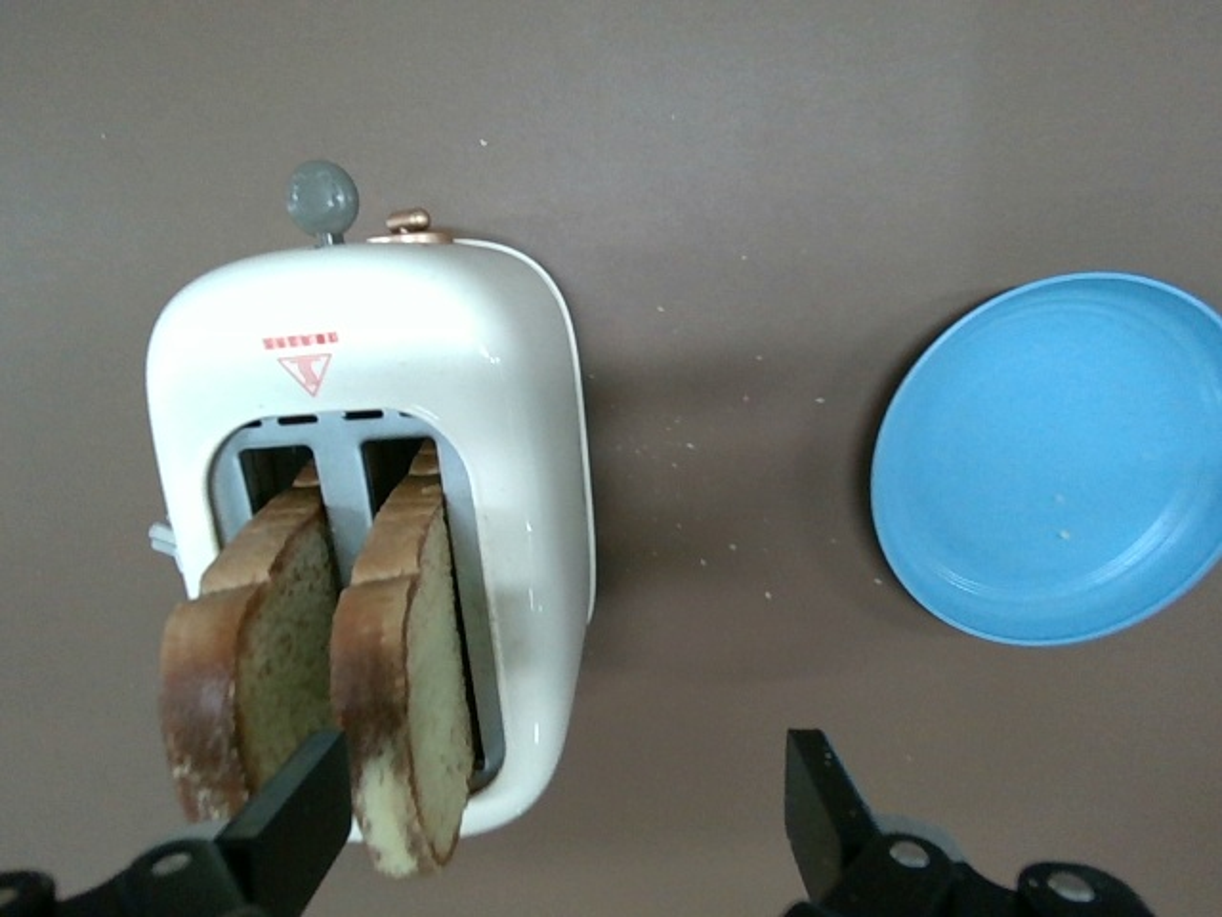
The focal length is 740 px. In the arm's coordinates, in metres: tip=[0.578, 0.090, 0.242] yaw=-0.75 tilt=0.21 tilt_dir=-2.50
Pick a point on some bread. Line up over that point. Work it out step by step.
Bread: at (396, 644)
Where the gripper would land: (615, 444)
Gap right in the image: about -0.047 m
Gap up in the image: about 0.008 m (as if seen from straight overhead; perspective puts the point's pixel below the landing spot)
Image right, in the arm's axes = (cos(yaw), sin(yaw)) = (cos(-0.75), sin(-0.75)) = (0.732, -0.682)
Image up, in the arm's axes = (-sin(yaw), cos(yaw)) = (0.682, 0.732)
Move = gap right * image right + gap up * image up = -0.047 * (0.732, -0.682) + 0.008 * (0.682, 0.732) = (-0.029, 0.038) m
New position = tip + move = (0.578, 0.090) + (-0.029, 0.038) = (0.549, 0.128) m
Length of the move = sqrt((-0.029)^2 + 0.038^2) = 0.048 m
Lined up before moving (within 0.02 m)? 0.048 >= 0.02, so no
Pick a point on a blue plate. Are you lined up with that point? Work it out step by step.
Blue plate: at (1045, 486)
Where the gripper would land: (615, 444)
Gap right in the image: about 0.232 m
Gap up in the image: about -0.023 m
Image right, in the arm's axes = (cos(yaw), sin(yaw)) = (cos(-0.75), sin(-0.75)) = (0.732, -0.682)
Image up, in the arm's axes = (-sin(yaw), cos(yaw)) = (0.682, 0.732)
Move = gap right * image right + gap up * image up = 0.232 * (0.732, -0.682) + (-0.023) * (0.682, 0.732) = (0.154, -0.175) m
New position = tip + move = (0.578, 0.090) + (0.154, -0.175) = (0.732, -0.085) m
Length of the move = sqrt(0.154^2 + (-0.175)^2) = 0.233 m
Lined up (within 0.02 m)? 0.233 >= 0.02, so no
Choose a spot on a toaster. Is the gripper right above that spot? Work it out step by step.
Toaster: at (333, 354)
Where the gripper would land: (615, 444)
Gap right in the image: about -0.080 m
Gap up in the image: about 0.074 m
Image right, in the arm's axes = (cos(yaw), sin(yaw)) = (cos(-0.75), sin(-0.75)) = (0.732, -0.682)
Image up, in the arm's axes = (-sin(yaw), cos(yaw)) = (0.682, 0.732)
Move = gap right * image right + gap up * image up = -0.080 * (0.732, -0.682) + 0.074 * (0.682, 0.732) = (-0.008, 0.109) m
New position = tip + move = (0.578, 0.090) + (-0.008, 0.109) = (0.570, 0.199) m
Length of the move = sqrt((-0.008)^2 + 0.109^2) = 0.109 m
Lined up (within 0.02 m)? 0.109 >= 0.02, so no
